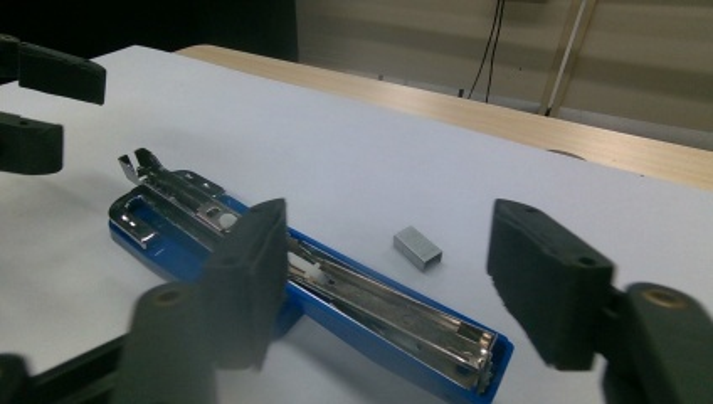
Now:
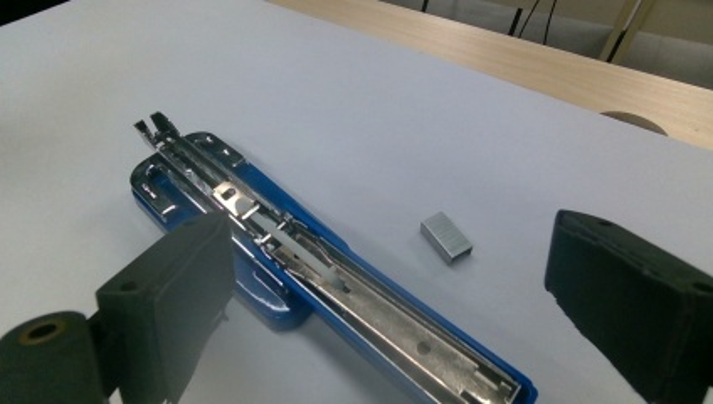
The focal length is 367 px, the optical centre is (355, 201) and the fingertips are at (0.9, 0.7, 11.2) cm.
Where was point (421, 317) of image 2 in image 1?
[403, 294]
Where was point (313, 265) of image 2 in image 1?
[299, 264]
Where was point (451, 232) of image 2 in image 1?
[422, 241]
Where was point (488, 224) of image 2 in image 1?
[453, 235]
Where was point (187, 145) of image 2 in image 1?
[170, 177]
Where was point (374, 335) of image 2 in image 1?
[361, 315]
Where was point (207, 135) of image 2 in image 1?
[187, 172]
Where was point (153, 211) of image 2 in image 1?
[133, 239]
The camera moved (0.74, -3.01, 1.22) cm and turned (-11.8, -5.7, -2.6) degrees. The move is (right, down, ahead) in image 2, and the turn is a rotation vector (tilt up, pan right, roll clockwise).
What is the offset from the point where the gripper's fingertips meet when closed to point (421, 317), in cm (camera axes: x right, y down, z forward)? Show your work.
Same point in image 1: (403, 294)
Lens distortion: small
Corrected for the turn = (403, 294) rotated by (11.8, 5.7, 2.6) degrees = (436, 220)
Disparity in y = 220 - 317 = -97 px
Pixels from centre = 220 - 201 = 19 px
Depth = (focal length * move down - pixels from centre * move ahead) / disparity = (367 * (-3.01) - 19 * 1.22) / (-97) = (-1104.67 - 23.18) / (-97) = -1127.85 / (-97) = 11.6 cm
Right of the camera = (x - centre x) * depth / focal length = (421 - 355) * 11.6 / 367 = 2.1 cm
Down from the camera = (y - centre y) * depth / focal length = (317 - 201) * 11.6 / 367 = 3.7 cm
From the fingertips = (right, down, depth) - fingertips = (2.1, 3.7, 11.6) - (0.9, 0.7, 11.2) = (1.2, 3.0, 0.4) cm
Between the fingers? no
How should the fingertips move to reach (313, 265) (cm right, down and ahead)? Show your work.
Same point in image 1: (299, 264)
Lens distortion: small
Corrected for the turn = (299, 264) rotated by (11.8, 5.7, 2.6) degrees = (335, 186)
Disparity in y = 186 - 265 = -79 px
Pixels from centre = 186 - 201 = -15 px
Depth = (focal length * move down - pixels from centre * move ahead) / disparity = (367 * (-3.01) - (-15) * 1.22) / (-79) = (-1104.67 - (-18.3)) / (-79) = -1086.37 / (-79) = 13.8 cm
Right of the camera = (x - centre x) * depth / focal length = (313 - 355) * 13.8 / 367 = -1.6 cm
Down from the camera = (y - centre y) * depth / focal length = (265 - 201) * 13.8 / 367 = 2.4 cm
From the fingertips = (right, down, depth) - fingertips = (-1.6, 2.4, 13.8) - (0.9, 0.7, 11.2) = (-2.5, 1.7, 2.6) cm
Between the fingers? no
